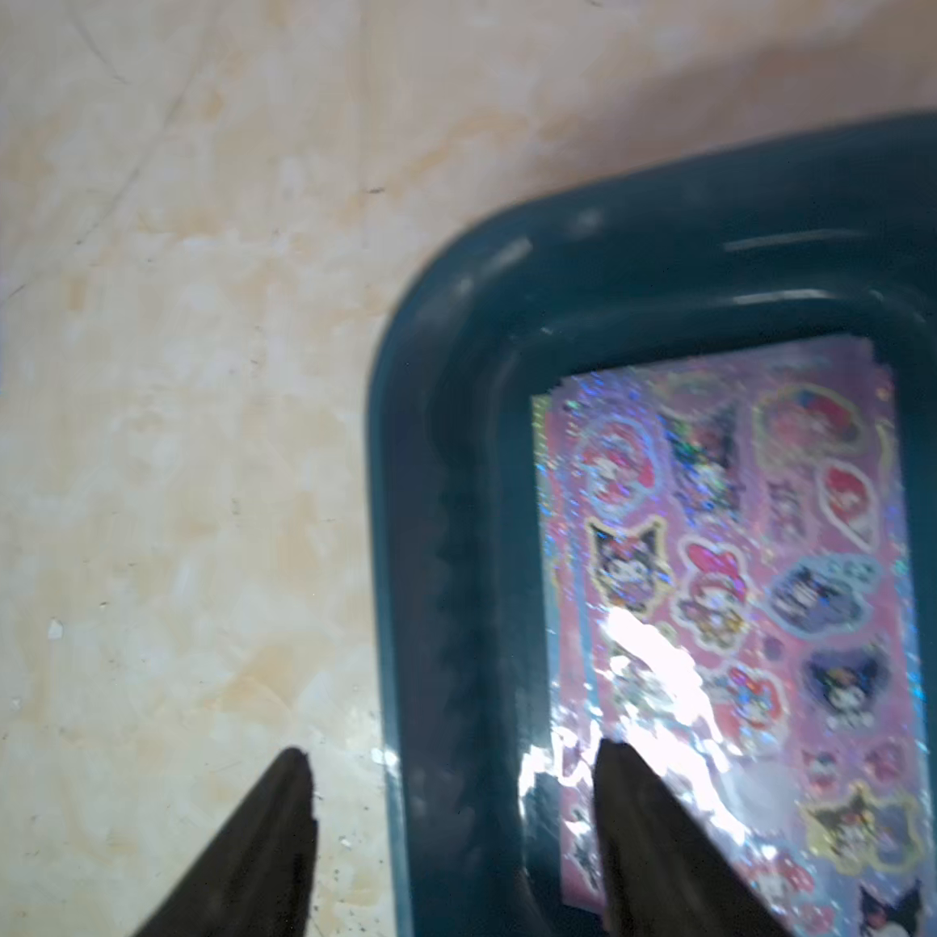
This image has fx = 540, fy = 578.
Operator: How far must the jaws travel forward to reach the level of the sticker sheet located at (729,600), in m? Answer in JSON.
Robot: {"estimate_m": 0.07}
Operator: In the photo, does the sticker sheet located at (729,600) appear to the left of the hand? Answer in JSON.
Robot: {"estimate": false}
